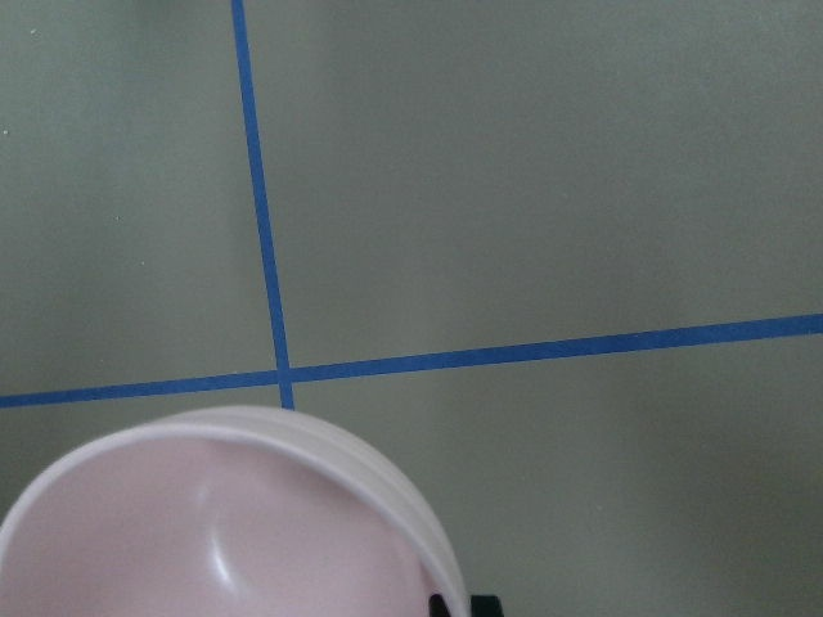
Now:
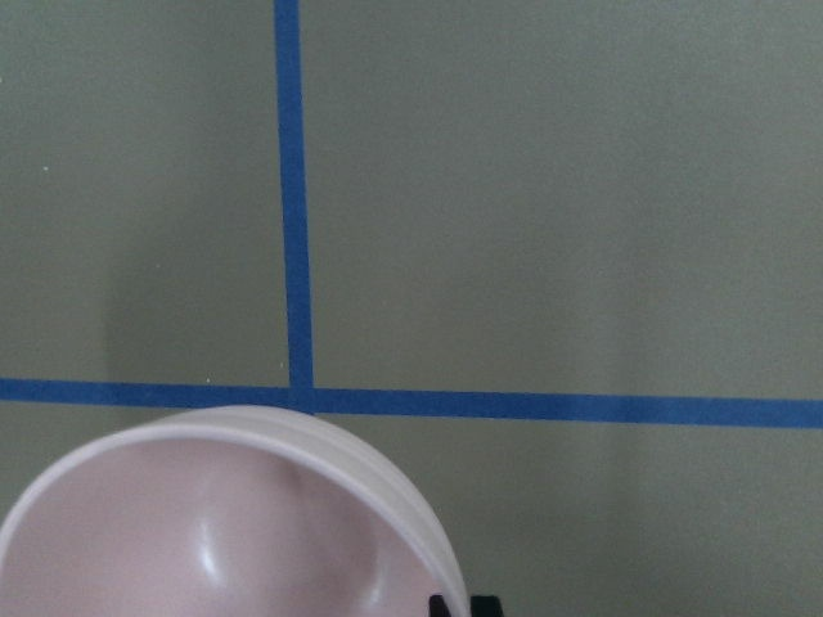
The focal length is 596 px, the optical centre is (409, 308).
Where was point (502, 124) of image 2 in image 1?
[372, 207]
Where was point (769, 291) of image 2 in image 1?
[525, 282]
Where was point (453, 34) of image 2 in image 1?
[342, 161]
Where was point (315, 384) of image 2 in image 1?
[291, 365]
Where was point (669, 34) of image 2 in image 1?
[453, 146]
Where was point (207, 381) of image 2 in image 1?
[234, 371]
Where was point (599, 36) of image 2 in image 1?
[417, 152]
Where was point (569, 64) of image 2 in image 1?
[403, 170]
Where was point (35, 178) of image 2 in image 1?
[138, 268]
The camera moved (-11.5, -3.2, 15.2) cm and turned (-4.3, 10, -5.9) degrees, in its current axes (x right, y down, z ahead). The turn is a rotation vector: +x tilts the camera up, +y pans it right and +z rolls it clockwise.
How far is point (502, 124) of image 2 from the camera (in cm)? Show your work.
Same point in image 1: (372, 207)
Lens distortion: small
With the camera's turn undone = (372, 207) rotated by (4.3, -10, 5.9) degrees = (278, 148)
Parallax in x = 278 - 502 = -224 px
Pixels from centre = 278 - 409 = -131 px
Depth = (focal length * move right - pixels from centre * move ahead) / parallax = (596 * (-11.5) - (-131) * 15.2) / (-224) = (-6854 - (-1991.2)) / (-224) = -4862.8 / (-224) = 21.7 cm
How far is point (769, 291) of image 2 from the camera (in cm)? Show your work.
Same point in image 1: (525, 282)
Lens distortion: small
With the camera's turn undone = (525, 282) rotated by (4.3, -10, 5.9) degrees = (424, 244)
Parallax in x = 424 - 769 = -345 px
Pixels from centre = 424 - 409 = 15 px
Depth = (focal length * move right - pixels from centre * move ahead) / parallax = (596 * (-11.5) - 15 * 15.2) / (-345) = (-6854 - 228) / (-345) = -7082 / (-345) = 20.5 cm
